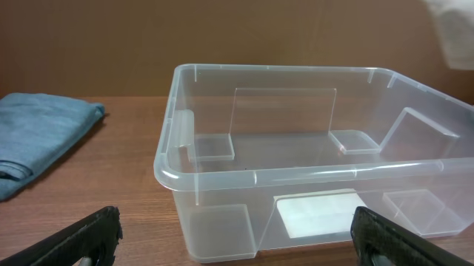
<question>With the wrist camera held in place, toward which side should the cloth @ column 47, row 120 be moved to centre it horizontally in the image?</question>
<answer>Right</answer>
<question>To get the cloth @ column 47, row 120 over to the container @ column 297, row 143, would it have to go right or left in the image?</question>
<answer>Right</answer>
<question>Will the fingertips stop short of the cloth @ column 47, row 120 if the gripper is pushed forward 160 mm?</question>
<answer>Yes</answer>
